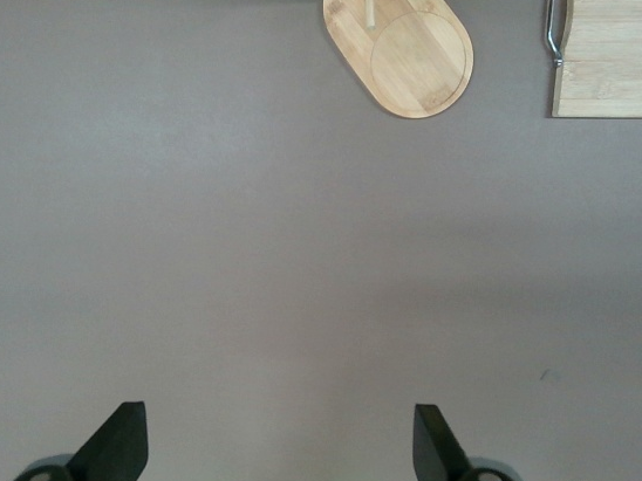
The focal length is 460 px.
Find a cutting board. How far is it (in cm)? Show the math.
Pixel: (412, 60)
Endpoints: (352, 68), (444, 1)
Span in the image = sqrt((444 - 352)**2 + (68 - 1)**2) = 114 px
Real span ~ 13.7 cm
Depth = focal length * real span / span in the image = 460 * 13.7 / 114 = 55.3 cm
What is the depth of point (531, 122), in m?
0.589
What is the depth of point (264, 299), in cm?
64.8
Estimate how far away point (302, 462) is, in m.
0.695
